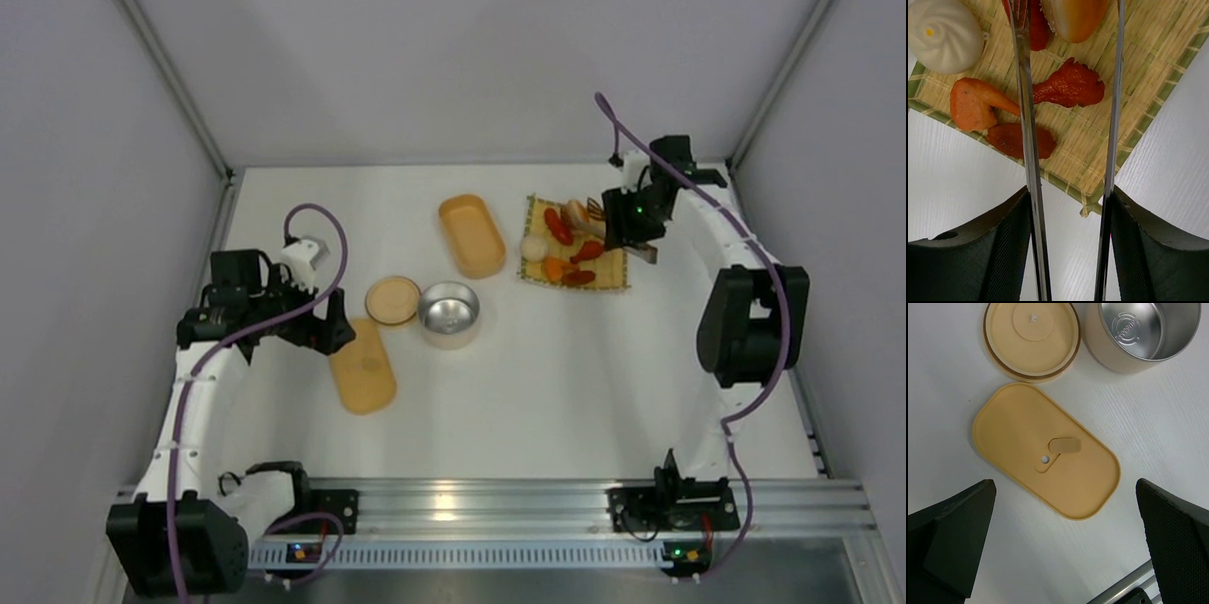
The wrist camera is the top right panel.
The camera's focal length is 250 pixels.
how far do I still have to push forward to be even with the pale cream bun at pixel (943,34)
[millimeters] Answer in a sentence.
The forward offset of the pale cream bun at pixel (943,34) from the gripper's fingertips along the gripper's axis is 105 millimeters.
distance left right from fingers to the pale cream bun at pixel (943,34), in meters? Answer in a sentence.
Relative to the jaws, the side-to-side position of the pale cream bun at pixel (943,34) is 0.10 meters left.
